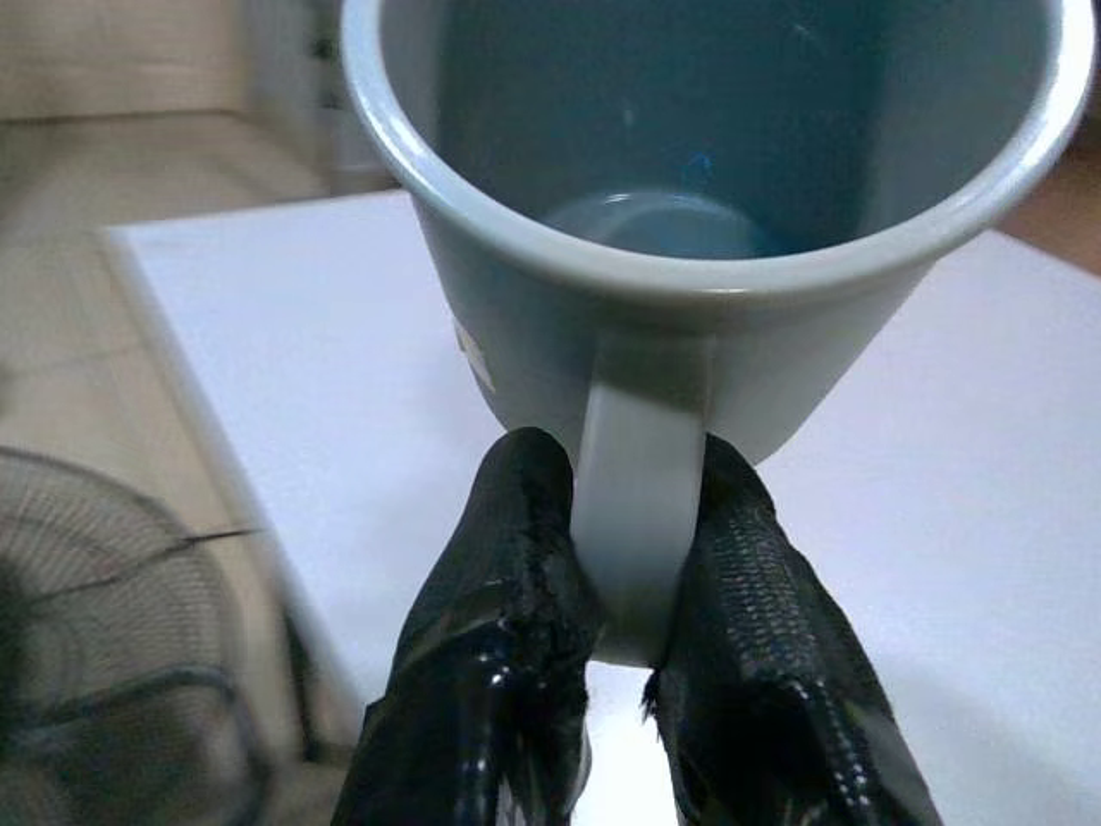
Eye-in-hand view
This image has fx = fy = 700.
the mug handle at (640, 460), width
approximately 12 millimeters
Tell me the actual length of the mug handle at (640, 460).
approximately 34 millimeters
Quick one: depth of the mug handle at (640, 460)?
approximately 69 millimeters
